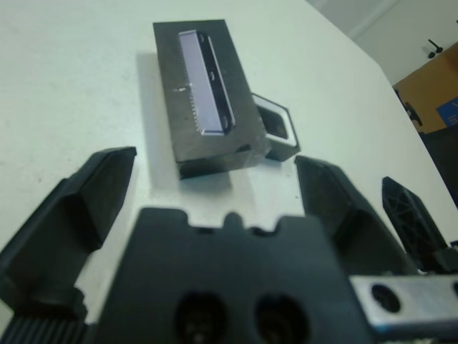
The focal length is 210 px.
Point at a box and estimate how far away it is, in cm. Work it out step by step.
Pixel: (278, 129)
Edge pixels: (271, 102), (285, 160)
Apparent size = √((285 - 271)² + (160 - 102)²) = 60 px
True size ≈ 5.3 cm
Depth = focal length × true size / apparent size = 210 × 5.3 / 60 = 18.6 cm
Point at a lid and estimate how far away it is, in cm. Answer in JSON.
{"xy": [204, 94], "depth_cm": 13.2}
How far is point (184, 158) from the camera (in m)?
0.113
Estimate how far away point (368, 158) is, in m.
0.314
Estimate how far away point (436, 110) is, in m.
1.492
